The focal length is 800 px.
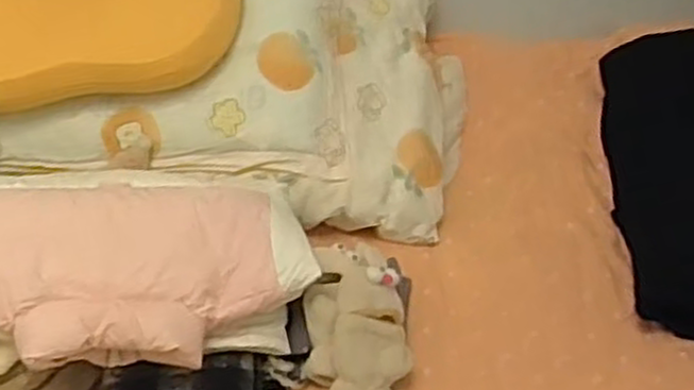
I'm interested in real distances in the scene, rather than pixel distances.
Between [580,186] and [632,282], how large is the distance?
207 mm

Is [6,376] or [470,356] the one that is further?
[470,356]

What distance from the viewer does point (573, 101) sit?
56.65 inches

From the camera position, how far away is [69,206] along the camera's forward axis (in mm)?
1032

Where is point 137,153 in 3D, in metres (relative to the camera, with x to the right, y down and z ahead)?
(-0.328, -0.065, 1.247)

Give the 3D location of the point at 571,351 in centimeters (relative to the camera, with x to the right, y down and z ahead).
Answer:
(30.8, 21.5, 112.6)

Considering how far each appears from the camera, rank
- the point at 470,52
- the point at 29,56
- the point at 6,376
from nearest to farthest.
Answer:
the point at 6,376 < the point at 29,56 < the point at 470,52

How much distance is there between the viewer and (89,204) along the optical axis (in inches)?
40.98

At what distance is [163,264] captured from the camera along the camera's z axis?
101.5 centimetres

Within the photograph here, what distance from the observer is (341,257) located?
1.128 metres

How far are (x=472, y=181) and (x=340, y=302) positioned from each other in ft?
1.251

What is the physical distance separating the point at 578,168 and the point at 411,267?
34.2cm

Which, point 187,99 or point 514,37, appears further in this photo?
point 514,37

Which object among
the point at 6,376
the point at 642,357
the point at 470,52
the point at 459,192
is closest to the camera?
the point at 6,376

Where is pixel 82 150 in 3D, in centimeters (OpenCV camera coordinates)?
(-42.1, -7.1, 126.4)

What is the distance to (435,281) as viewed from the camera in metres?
1.223

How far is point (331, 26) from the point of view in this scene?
4.375 feet

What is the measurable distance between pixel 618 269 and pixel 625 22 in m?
0.558

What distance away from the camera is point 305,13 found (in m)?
1.277

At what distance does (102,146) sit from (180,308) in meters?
0.387

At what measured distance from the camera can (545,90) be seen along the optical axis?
1464mm

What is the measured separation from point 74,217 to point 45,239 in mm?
49

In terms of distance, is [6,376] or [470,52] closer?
[6,376]
